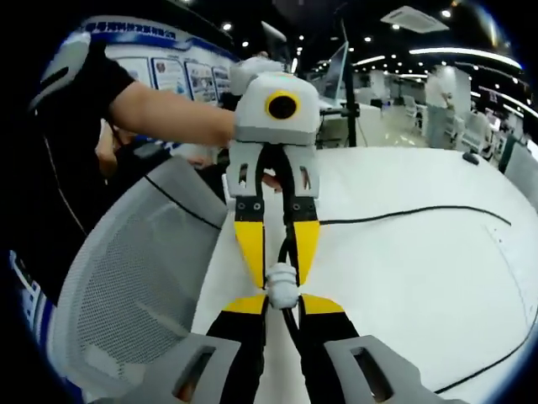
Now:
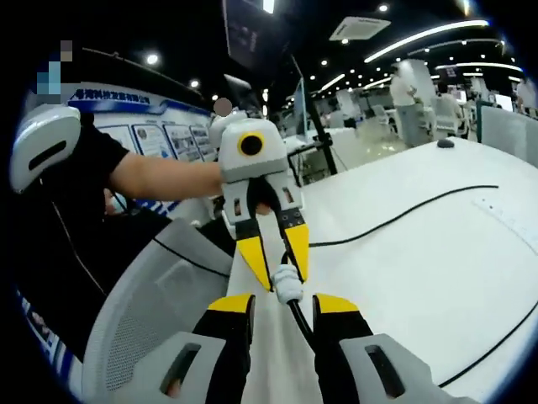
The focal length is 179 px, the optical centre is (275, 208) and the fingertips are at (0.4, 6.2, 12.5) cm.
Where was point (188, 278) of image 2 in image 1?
[176, 222]
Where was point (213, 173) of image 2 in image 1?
[225, 124]
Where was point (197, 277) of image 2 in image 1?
[186, 223]
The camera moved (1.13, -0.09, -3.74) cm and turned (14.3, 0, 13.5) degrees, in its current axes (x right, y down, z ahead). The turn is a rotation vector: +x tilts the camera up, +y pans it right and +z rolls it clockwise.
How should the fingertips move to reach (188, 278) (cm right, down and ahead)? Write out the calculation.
In image 1: (176, 222)
Lens distortion: too large to triangulate
Depth by eye: about 30.5 cm
Right of the camera: about -17.1 cm
Down from the camera: about 13.7 cm
From the fingertips = (right, down, depth) - fingertips = (-17.1, 13.7, 30.5) - (0.4, 6.2, 12.5) = (-17.5, 7.5, 18.0) cm
Between the fingers? no
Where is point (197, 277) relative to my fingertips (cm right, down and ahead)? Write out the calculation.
In image 1: (186, 223)
Lens distortion: too large to triangulate
Depth by eye: about 32.2 cm
Right of the camera: about -15.7 cm
Down from the camera: about 14.0 cm
From the fingertips = (right, down, depth) - fingertips = (-15.7, 14.0, 32.2) - (0.4, 6.2, 12.5) = (-16.1, 7.8, 19.7) cm
Between the fingers? no
